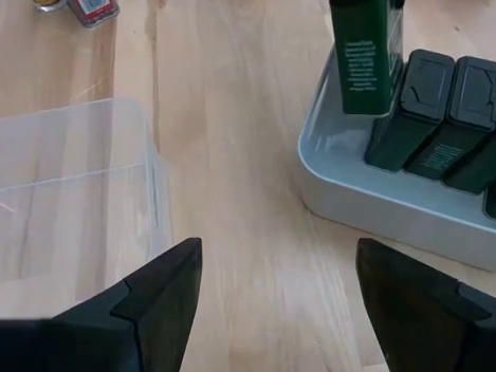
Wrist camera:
[request] distance gripper fingertips→the white tray near (397,205)? A rough figure will do. Don't use digits.
[reply] fourteen centimetres
